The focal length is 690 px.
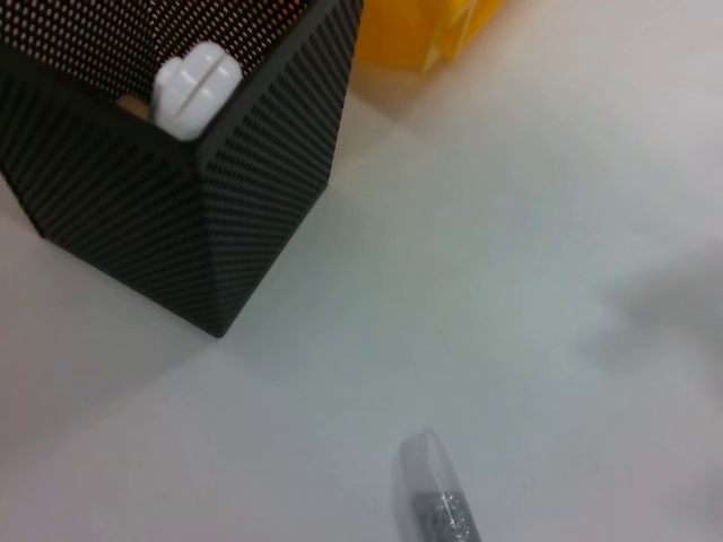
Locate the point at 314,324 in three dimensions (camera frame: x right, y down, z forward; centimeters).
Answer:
(-1.3, 1.7, 22.9)

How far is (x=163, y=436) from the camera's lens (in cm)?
20.8

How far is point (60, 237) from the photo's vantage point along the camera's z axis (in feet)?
0.711

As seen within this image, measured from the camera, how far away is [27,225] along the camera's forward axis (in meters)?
0.230

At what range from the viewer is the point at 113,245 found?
7.75 inches

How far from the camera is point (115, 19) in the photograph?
20.4cm

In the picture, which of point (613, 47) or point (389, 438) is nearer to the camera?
point (389, 438)

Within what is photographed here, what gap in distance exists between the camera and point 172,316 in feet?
0.735

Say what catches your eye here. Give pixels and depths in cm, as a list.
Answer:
- white-capped glue stick [197,87]: 11.7 cm

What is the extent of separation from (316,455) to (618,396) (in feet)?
0.340

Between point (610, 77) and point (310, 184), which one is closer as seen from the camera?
point (310, 184)

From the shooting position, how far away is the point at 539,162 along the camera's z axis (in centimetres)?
27.0

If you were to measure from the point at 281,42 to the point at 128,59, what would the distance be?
101 mm

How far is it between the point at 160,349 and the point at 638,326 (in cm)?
16.4

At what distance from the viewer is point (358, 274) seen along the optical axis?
239mm

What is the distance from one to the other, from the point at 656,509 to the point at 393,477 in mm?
84

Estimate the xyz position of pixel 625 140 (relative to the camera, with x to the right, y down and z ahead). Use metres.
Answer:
(0.109, -0.054, 0.280)
